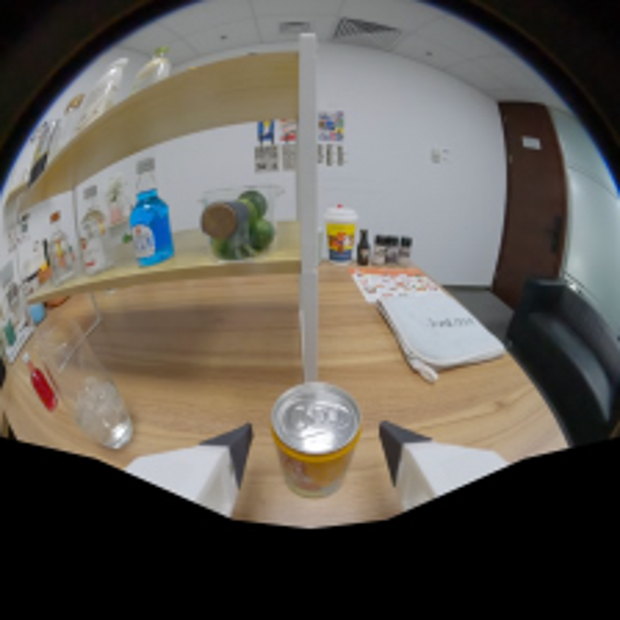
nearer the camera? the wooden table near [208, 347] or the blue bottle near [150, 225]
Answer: The closer one is the blue bottle.
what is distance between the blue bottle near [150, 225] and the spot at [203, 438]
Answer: Best guess: 8.2 inches.
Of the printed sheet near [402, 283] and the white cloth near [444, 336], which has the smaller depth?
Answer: The white cloth is closer.
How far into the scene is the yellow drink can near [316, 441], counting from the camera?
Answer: Roughly 4.6 inches from the viewpoint.
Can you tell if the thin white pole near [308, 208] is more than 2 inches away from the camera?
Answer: yes
